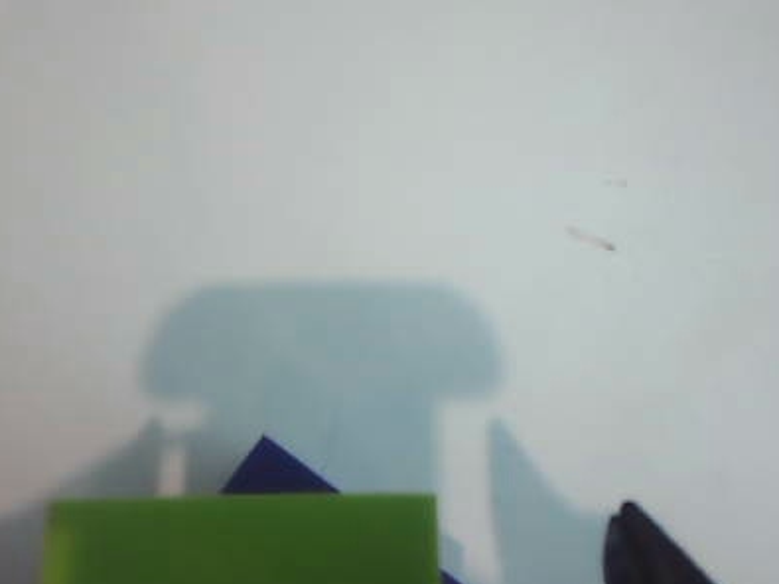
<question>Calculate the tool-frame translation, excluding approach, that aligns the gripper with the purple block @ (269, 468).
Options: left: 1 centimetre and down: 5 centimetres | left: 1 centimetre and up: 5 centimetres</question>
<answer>left: 1 centimetre and down: 5 centimetres</answer>
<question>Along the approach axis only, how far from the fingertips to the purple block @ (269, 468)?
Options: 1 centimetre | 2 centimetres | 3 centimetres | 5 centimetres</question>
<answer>5 centimetres</answer>
